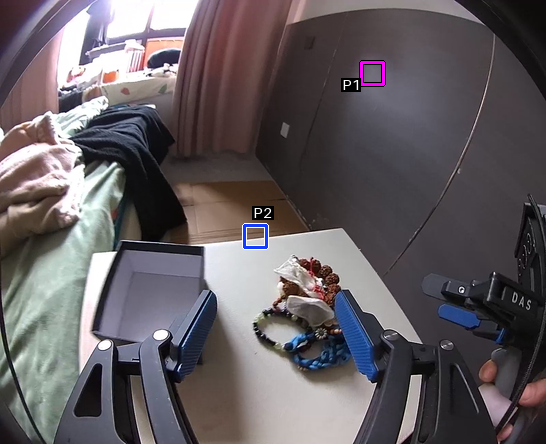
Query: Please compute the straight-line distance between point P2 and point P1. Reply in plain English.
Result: The estimated distance from point P1 to point P2 is 0.895 m.
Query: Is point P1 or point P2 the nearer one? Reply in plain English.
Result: Looking at point P1 and point P2, what sits nearer the lens is point P1.
